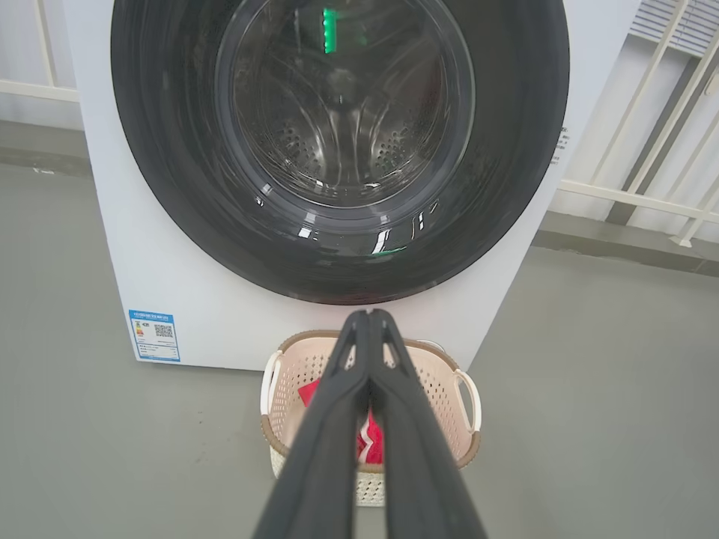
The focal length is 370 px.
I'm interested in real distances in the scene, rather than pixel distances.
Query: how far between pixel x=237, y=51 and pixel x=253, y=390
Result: approximately 0.484m
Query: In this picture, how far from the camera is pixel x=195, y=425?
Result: approximately 0.529m
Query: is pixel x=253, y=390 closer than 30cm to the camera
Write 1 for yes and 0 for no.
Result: 0
